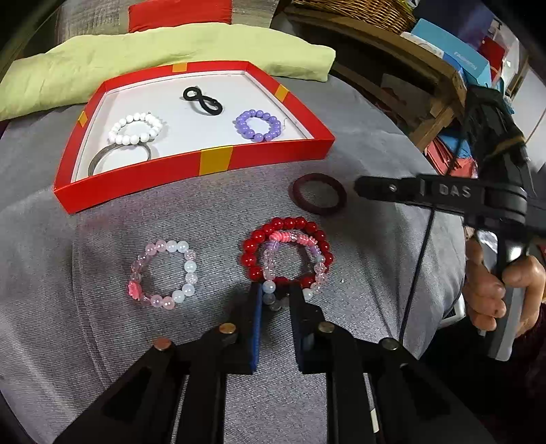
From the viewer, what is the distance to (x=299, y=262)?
0.146m

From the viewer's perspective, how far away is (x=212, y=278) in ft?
0.411

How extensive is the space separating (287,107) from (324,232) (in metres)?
0.187

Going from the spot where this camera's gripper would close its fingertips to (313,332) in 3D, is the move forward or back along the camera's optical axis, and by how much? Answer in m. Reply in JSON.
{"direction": "back", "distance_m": 0.057}

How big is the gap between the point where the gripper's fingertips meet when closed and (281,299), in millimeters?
10

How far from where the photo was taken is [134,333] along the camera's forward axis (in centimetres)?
9.5

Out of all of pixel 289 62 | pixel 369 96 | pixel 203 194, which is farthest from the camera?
pixel 369 96

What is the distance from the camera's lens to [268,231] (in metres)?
0.145

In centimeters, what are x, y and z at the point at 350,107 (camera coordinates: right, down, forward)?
(16.9, -27.4, 37.1)

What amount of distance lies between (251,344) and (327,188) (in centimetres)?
16.3

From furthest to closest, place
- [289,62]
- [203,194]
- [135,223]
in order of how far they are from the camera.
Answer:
[289,62], [203,194], [135,223]

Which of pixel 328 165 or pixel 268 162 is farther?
pixel 328 165

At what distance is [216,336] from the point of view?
0.230 ft

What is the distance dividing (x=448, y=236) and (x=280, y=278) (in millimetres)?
301

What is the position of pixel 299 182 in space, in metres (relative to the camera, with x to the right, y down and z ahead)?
(0.025, -0.048, 0.187)

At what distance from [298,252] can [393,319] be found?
10.4cm

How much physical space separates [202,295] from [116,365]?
76 millimetres

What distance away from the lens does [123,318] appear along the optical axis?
3.80 inches

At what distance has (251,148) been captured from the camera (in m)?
0.157

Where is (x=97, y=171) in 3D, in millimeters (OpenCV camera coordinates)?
(-157, -56, 132)

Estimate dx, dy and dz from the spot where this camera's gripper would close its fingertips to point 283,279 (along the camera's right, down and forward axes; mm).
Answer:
(7, -6, 0)

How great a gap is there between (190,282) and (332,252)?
107mm

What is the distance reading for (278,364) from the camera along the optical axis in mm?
111

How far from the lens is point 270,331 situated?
0.389 ft

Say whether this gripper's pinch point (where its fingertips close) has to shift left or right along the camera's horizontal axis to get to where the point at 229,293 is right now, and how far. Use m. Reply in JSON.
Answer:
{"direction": "left", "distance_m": 0.026}

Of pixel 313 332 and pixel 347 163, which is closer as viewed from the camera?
pixel 313 332

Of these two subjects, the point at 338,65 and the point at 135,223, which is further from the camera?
the point at 338,65
